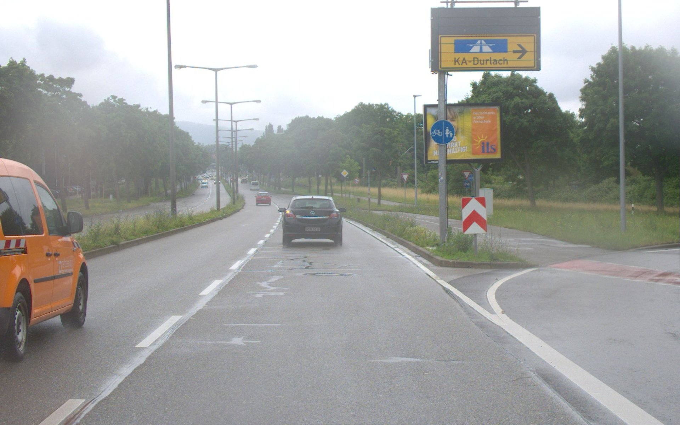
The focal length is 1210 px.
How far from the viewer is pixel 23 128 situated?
2933 inches

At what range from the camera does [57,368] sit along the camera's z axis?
1023cm

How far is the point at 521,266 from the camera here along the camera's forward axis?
24788mm

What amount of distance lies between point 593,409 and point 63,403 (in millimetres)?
3777

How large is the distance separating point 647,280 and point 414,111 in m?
8.12

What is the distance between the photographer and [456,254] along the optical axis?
2568cm

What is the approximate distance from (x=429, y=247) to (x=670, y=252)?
6.76 meters

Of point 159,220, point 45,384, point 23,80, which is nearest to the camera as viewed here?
point 45,384

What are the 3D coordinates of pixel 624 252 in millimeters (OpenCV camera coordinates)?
(7514, 1156, 31758)

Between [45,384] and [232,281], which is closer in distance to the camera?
[45,384]

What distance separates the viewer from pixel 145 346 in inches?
460

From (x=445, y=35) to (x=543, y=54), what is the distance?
236 centimetres

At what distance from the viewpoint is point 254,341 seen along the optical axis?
12254mm

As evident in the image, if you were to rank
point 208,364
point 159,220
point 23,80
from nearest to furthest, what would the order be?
point 208,364 < point 159,220 < point 23,80

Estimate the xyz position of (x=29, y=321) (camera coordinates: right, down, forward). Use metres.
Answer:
(-2.71, 0.99, 10.67)

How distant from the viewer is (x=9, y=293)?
31.9ft

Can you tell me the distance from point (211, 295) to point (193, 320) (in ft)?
10.5

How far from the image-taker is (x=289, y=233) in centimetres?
3283

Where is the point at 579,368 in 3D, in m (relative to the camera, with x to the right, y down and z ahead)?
(2.13, 1.40, 10.68)

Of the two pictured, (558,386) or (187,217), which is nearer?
(558,386)

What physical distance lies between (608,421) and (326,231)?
82.4ft

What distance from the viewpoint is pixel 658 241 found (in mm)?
34352

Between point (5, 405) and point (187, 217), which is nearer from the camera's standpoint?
point (5, 405)
